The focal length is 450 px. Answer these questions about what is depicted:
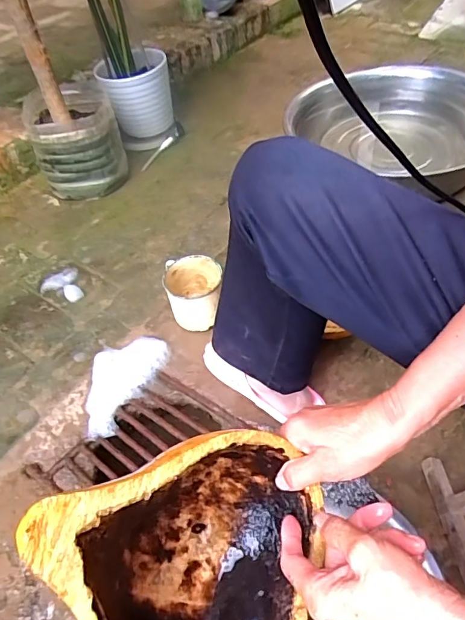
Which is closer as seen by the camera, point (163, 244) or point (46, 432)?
point (46, 432)

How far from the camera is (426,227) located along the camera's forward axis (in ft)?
1.329

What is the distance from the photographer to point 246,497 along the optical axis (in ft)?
1.358

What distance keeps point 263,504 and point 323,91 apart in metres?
1.129

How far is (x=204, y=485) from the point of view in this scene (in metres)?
0.402

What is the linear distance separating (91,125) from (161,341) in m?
0.603

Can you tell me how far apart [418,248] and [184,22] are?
169.9cm

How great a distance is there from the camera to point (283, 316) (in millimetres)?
540

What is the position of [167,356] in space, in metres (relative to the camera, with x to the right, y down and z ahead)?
(-0.123, 0.089, 0.853)

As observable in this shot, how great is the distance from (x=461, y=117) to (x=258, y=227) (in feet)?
3.035

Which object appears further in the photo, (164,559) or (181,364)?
(181,364)

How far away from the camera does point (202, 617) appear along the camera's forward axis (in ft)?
1.237

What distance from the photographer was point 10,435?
2.575 feet

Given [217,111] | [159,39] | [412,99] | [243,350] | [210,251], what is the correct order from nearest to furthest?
[243,350]
[210,251]
[412,99]
[217,111]
[159,39]

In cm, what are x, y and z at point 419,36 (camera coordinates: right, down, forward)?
(68.9, -100.7, 165.1)

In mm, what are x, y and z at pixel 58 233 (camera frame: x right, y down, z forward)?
(-430, -189, 1131)

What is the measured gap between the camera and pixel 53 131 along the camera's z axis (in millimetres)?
1057

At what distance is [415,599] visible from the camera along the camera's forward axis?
0.275 metres

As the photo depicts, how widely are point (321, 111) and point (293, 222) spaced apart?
90.0 centimetres

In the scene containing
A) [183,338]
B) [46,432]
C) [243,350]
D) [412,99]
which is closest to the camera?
[243,350]

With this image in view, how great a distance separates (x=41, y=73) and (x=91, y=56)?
650mm

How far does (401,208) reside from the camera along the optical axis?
40.6 cm
